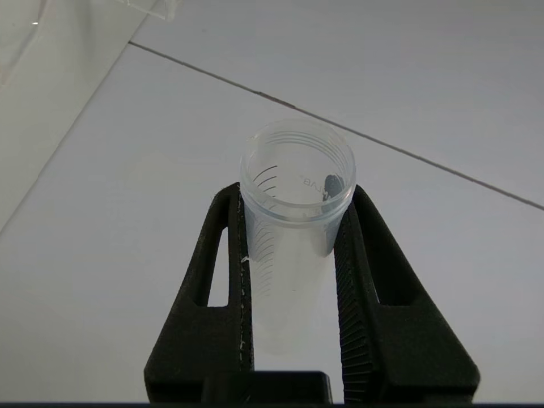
What is the depth value of the emptied tube seen at (296,186), in m? No need to be exact.
0.18 meters

Distance of the surface at (491,328) from the lens, in m? No need to be exact.
0.36 meters

please estimate depth for the surface at (89,286)
Measure in m. No need to be exact.
0.31 meters

the depth at the surface at (143,110), in m? No need to be exact.
0.38 meters

quick check: the surface at (352,222) or the surface at (502,341) closer to cam?
The surface at (352,222)

Next, the distance between the emptied tube seen at (296,186) and the surface at (502,341). Measure in m. No need to be exact.
0.31 meters

Find the depth of the surface at (188,223). Measure in m. No need to be exact.
0.35 meters

